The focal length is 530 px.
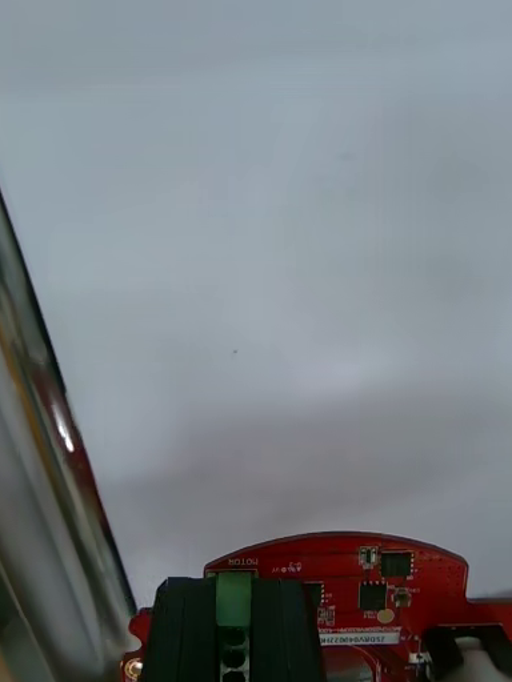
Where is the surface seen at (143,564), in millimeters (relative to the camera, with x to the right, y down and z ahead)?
(-36, 71, 164)

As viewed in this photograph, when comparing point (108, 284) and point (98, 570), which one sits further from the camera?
point (98, 570)

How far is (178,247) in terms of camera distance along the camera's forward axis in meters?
0.13

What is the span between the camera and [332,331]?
0.14m

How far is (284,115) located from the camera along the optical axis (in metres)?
0.12

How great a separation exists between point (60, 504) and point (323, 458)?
7.7 cm

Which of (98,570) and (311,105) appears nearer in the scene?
(311,105)

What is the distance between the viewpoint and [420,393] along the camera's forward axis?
0.15 meters

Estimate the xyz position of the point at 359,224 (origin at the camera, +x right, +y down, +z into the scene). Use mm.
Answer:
(26, -29, 131)

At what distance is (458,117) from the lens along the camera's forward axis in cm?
12.5

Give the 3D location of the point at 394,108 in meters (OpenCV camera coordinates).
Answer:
(0.032, -0.054, 0.122)

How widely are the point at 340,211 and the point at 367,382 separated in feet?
0.16

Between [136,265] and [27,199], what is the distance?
29 mm

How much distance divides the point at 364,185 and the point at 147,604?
0.15m

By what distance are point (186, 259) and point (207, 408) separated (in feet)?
0.14

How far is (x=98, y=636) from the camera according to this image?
0.524 feet

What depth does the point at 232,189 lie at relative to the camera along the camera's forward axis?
0.408 ft

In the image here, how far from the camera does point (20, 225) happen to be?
12.1cm

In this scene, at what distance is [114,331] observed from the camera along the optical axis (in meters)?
0.13

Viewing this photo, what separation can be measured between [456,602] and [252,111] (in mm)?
118

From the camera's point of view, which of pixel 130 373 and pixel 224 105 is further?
pixel 130 373
